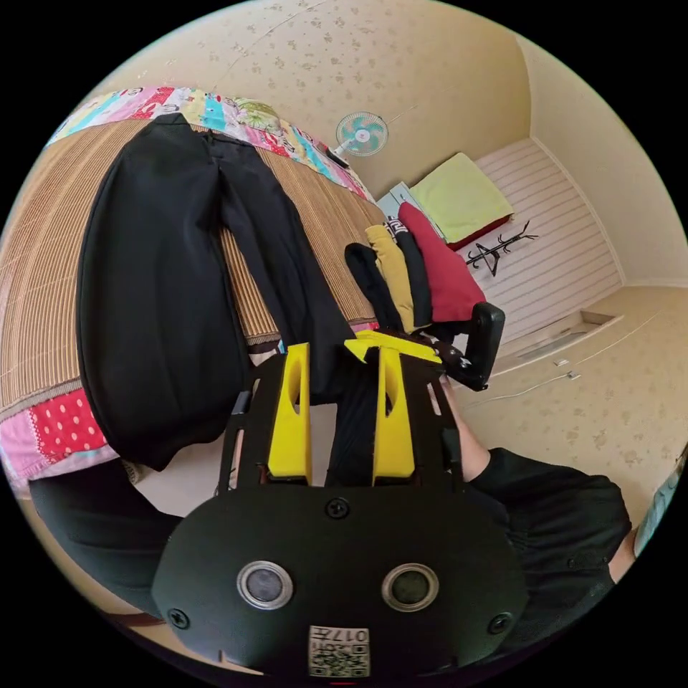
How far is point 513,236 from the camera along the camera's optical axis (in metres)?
1.658

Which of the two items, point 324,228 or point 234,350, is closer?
point 234,350

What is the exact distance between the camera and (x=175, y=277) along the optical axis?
213 mm

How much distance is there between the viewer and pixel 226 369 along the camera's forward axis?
0.825 ft

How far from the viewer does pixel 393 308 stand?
61.4 cm

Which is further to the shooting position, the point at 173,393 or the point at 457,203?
the point at 457,203

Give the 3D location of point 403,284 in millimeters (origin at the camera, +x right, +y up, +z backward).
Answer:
(167, 199, -578)

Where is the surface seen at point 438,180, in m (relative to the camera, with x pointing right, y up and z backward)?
(1.089, 2.051, -1.770)

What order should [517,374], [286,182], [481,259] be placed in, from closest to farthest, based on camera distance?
[286,182] < [517,374] < [481,259]

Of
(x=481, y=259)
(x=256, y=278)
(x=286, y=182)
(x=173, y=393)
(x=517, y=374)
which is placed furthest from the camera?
(x=481, y=259)

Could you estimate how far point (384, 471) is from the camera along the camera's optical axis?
6.2 centimetres

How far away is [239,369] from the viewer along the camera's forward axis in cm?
26.4

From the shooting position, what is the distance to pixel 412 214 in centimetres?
52.9

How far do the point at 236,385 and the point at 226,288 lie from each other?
5.60 inches

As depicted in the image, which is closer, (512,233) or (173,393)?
(173,393)

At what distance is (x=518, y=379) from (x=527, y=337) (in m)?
1.152

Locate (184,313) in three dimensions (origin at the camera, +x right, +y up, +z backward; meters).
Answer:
(-0.219, 0.050, -0.217)

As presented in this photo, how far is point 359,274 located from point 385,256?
109mm

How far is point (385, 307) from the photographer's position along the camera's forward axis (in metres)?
0.634

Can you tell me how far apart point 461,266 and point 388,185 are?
2.212 m

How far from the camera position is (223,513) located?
4.1cm

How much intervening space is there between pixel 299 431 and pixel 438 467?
54mm

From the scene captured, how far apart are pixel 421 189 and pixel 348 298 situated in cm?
245.0
